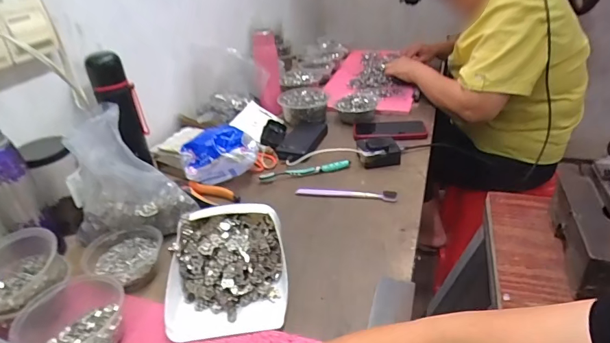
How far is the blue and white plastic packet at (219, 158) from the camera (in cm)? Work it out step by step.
Edges: (180, 151), (258, 151)
Real size across the view ≈ 15.2 cm
Size in the image = 258 - 180 = 78 px
Focal length ≈ 390 px
Depth = focal length · real size / size in the image = 390 · 15.2 / 78 = 76.0 cm
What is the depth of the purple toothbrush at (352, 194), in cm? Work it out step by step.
Edges: (295, 193), (397, 197)
Real size across the view ≈ 18.6 cm
Size in the image = √((397 - 295)² + (197 - 193)²) = 102 px
Depth = focal length · real size / size in the image = 390 · 18.6 / 102 = 71.1 cm
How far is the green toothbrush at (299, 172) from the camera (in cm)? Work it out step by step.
Edges: (259, 179), (350, 164)
Real size across the view ≈ 18.7 cm
Size in the image = √((350 - 259)² + (179 - 164)²) = 92 px
Depth = focal length · real size / size in the image = 390 · 18.7 / 92 = 79.3 cm
